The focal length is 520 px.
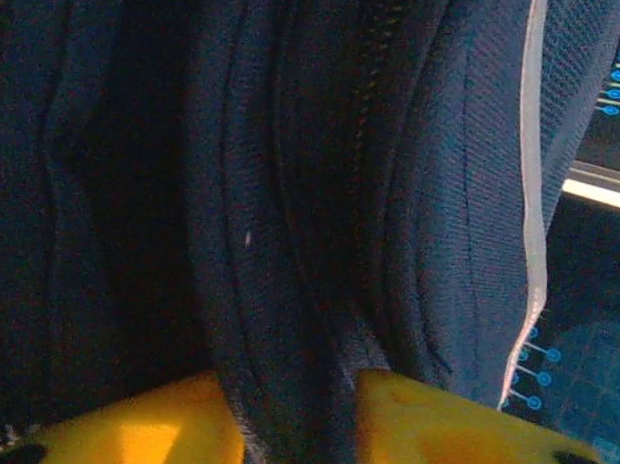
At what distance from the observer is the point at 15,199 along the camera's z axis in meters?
0.070

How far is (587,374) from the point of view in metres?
0.751

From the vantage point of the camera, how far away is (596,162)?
2.615ft

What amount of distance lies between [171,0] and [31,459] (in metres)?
0.064

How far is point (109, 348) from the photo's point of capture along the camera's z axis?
84 mm

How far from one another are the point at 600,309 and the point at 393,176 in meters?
0.812

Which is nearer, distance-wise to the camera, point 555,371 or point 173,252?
point 173,252

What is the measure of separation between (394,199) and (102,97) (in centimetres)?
4.9

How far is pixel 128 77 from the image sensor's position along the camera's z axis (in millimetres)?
77

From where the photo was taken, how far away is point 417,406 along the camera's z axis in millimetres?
77

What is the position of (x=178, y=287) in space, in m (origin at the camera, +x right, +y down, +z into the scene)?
(-0.022, 0.009, 0.086)

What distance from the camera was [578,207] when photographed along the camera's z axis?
32.70 inches

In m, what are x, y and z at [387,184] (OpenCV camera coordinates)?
(0.012, -0.008, 0.084)

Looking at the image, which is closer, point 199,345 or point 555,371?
point 199,345

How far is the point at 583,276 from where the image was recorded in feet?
2.610

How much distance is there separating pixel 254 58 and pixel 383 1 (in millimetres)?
21

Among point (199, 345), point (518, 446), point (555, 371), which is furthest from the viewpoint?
point (555, 371)

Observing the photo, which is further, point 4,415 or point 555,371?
point 555,371

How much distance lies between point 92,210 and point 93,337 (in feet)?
0.067

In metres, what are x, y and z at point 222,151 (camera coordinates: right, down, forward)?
(-0.013, -0.012, 0.074)

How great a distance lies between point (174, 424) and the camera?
0.233 feet

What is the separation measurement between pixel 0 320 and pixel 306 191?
0.161 ft

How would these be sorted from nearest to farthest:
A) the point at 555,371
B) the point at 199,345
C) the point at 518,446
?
the point at 518,446, the point at 199,345, the point at 555,371
